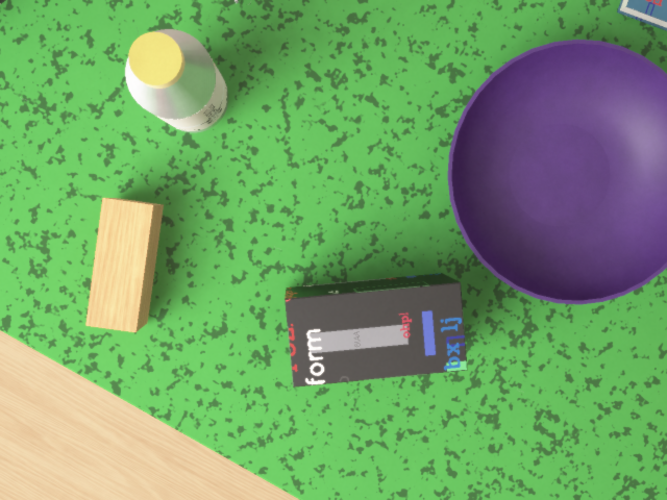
Which of the bottle at 176,80 and the block at 124,265 is at the front, depth-wise? the bottle
Range to the bowl at 566,172 (meters)? Round it. 0.66 m
Checking: how far is the box at 375,329 from my camera right now (meters)? Round it. 0.59 m
Of point 22,376 and point 514,60, which lies nearer to the camera? point 514,60
Depth estimate for point 261,429, please. Answer in meters. Round it. 0.66 m
Distance between the block at 124,265 and point 224,56 please
Answer in meters. Round it. 0.18 m
Say the depth of point 626,455. Answer in meters. Round it. 0.68 m
